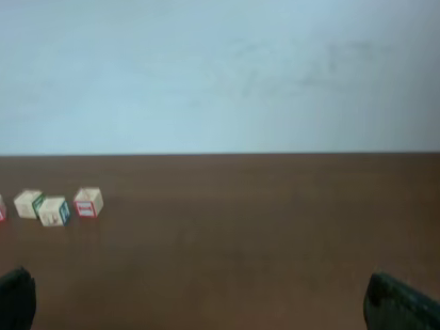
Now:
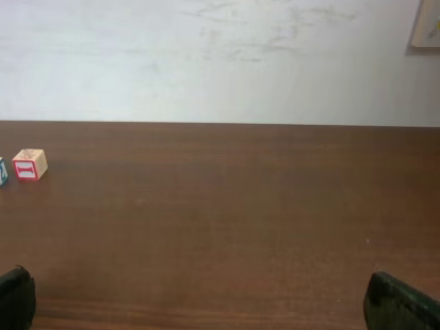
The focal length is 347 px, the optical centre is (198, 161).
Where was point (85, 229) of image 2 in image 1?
[142, 267]
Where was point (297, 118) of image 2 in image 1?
[338, 147]
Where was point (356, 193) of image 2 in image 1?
[399, 230]
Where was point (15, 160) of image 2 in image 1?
[76, 201]
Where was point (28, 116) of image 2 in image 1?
[83, 152]
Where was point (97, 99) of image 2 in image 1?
[145, 135]
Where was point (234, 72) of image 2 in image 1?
[274, 106]
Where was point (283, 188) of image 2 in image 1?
[326, 225]
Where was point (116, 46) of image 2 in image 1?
[162, 87]
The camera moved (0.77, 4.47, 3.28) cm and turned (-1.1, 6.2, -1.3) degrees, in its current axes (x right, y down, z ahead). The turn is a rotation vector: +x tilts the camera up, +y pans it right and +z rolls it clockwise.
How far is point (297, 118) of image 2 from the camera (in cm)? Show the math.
Same point in image 1: (338, 147)
Lens distortion: small
Without the rotation = (338, 147) rotated by (1.1, -6.2, 1.3) degrees = (296, 144)
Shift in y = 144 − 118 = 26 px
Pixels from centre = 144 − 161 = -17 px
Depth = (focal length × move down − pixels from centre × move ahead) ÷ shift = (347 × 4.47 − (-17) × 3.28) ÷ 26 = (1551.09 − (-55.76)) ÷ 26 = 1606.85 ÷ 26 = 61.8 cm
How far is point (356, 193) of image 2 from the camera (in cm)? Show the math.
Same point in image 1: (399, 230)
Lens distortion: small
Without the rotation = (399, 230) rotated by (1.1, -6.2, 1.3) degrees = (350, 223)
Shift in y = 223 − 193 = 30 px
Pixels from centre = 223 − 161 = 62 px
Depth = (focal length × move down − pixels from centre × move ahead) ÷ shift = (347 × 4.47 − 62 × 3.28) ÷ 30 = (1551.09 − 203.36) ÷ 30 = 1347.73 ÷ 30 = 44.9 cm
